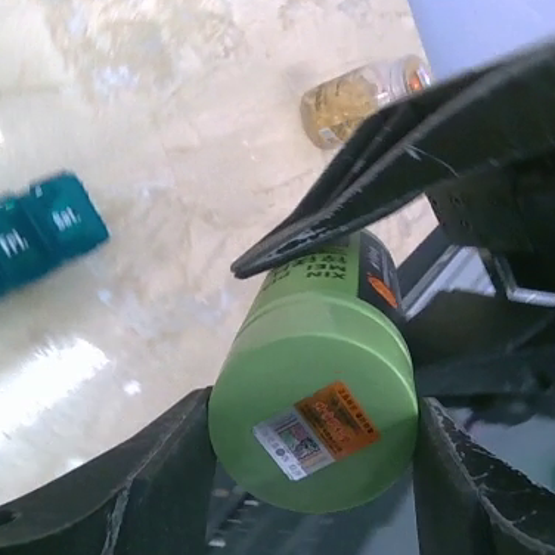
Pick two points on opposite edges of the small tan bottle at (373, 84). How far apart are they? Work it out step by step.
Real size ≈ 9.9 cm
Opposite edges: (305, 130), (416, 56)
Size in pixels = sqrt((416 - 305)^2 + (130 - 56)^2) = 133 px
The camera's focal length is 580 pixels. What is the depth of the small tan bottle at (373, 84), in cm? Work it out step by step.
Depth = focal length * real size / size in pixels = 580 * 9.9 / 133 = 43.2 cm
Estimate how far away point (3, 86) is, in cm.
28.3
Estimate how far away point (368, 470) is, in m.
0.09
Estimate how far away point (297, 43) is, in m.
0.45
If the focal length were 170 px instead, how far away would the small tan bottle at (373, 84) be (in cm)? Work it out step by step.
Depth = focal length * real size / size in pixels = 170 * 9.9 / 133 = 12.7 cm
